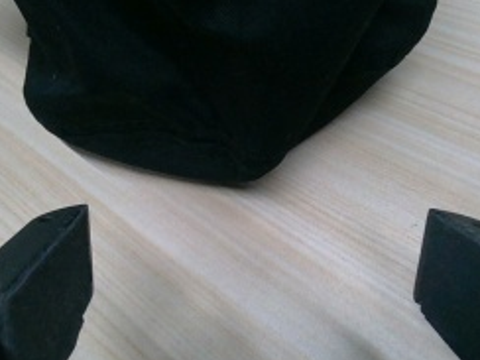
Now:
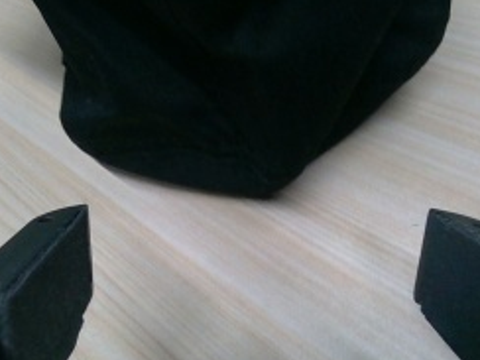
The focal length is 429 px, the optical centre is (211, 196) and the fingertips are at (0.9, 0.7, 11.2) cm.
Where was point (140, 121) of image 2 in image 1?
[110, 100]
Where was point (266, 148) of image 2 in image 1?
[244, 134]
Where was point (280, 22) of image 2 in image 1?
out of view
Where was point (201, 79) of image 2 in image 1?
[177, 58]
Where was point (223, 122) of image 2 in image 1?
[199, 105]
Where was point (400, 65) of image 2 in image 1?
[385, 52]
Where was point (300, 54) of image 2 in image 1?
[283, 35]
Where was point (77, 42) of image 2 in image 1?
[42, 9]
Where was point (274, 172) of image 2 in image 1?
[253, 159]
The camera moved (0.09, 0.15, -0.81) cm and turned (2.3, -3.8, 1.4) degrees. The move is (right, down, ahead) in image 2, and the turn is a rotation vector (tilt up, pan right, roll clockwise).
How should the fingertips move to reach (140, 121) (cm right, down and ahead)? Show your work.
Same point in image 1: (110, 100)
Lens distortion: small
With the camera's turn undone = (110, 100) rotated by (-2.3, 3.8, -1.4) degrees = (138, 121)
Parallax in x = 138 - 140 = -2 px, too small to triangulate
Depth by eye: about 15.4 cm
Right of the camera = (x - centre x) * depth / focal length = (140 - 211) * 15.4 / 429 = -2.5 cm
Down from the camera = (y - centre y) * depth / focal length = (121 - 196) * 15.4 / 429 = -2.7 cm
From the fingertips = (right, down, depth) - fingertips = (-2.5, -2.7, 15.4) - (0.9, 0.7, 11.2) = (-3.4, -3.4, 4.2) cm
Between the fingers? no
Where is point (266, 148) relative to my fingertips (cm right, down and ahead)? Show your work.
Same point in image 1: (244, 134)
Lens distortion: small
With the camera's turn undone = (244, 134) rotated by (-2.3, 3.8, -1.4) degrees = (271, 150)
Parallax in x = 271 - 266 = 5 px, too small to triangulate
Depth by eye: about 14.2 cm
Right of the camera = (x - centre x) * depth / focal length = (266 - 211) * 14.2 / 429 = 1.8 cm
Down from the camera = (y - centre y) * depth / focal length = (148 - 196) * 14.2 / 429 = -1.6 cm
From the fingertips = (right, down, depth) - fingertips = (1.8, -1.6, 14.2) - (0.9, 0.7, 11.2) = (0.9, -2.3, 3.0) cm
Between the fingers? no
